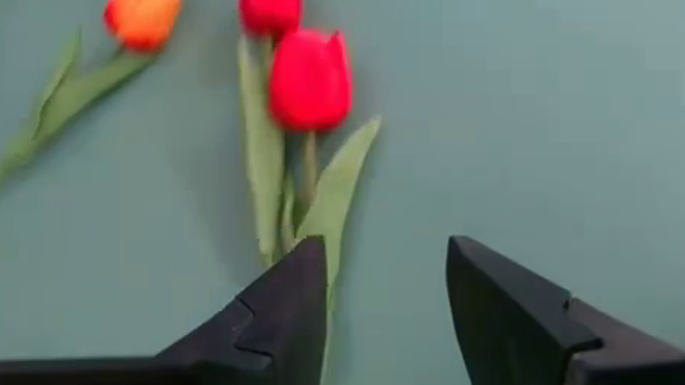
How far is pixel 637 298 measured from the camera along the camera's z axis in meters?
0.162

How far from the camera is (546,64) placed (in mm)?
205

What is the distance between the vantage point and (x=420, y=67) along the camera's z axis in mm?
223

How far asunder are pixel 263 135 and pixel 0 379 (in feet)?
0.600

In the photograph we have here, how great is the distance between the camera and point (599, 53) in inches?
7.88

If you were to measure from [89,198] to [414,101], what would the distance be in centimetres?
16.8

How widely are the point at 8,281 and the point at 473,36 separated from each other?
252 millimetres

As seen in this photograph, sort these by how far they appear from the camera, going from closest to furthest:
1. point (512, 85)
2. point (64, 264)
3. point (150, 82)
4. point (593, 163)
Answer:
1. point (593, 163)
2. point (512, 85)
3. point (64, 264)
4. point (150, 82)

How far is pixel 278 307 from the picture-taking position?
7.1 centimetres

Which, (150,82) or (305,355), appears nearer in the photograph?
(305,355)

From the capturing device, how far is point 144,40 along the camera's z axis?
0.257 meters

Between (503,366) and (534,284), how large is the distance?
14mm

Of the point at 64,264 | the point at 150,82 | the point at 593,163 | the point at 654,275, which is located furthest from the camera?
the point at 150,82

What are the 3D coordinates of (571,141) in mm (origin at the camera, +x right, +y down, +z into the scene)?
(90, -20, 189)

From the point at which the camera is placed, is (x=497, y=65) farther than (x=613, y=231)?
Yes

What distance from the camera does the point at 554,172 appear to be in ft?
0.611

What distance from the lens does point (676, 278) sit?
6.33 inches

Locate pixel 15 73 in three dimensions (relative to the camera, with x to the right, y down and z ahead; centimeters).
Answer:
(-20.6, -7.5, 30.7)

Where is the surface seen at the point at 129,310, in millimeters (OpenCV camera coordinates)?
(-93, 51, 216)

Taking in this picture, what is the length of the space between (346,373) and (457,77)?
13.2cm

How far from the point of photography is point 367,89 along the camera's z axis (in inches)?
8.91

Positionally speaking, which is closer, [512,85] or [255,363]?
[255,363]

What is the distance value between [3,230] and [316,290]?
0.801 ft
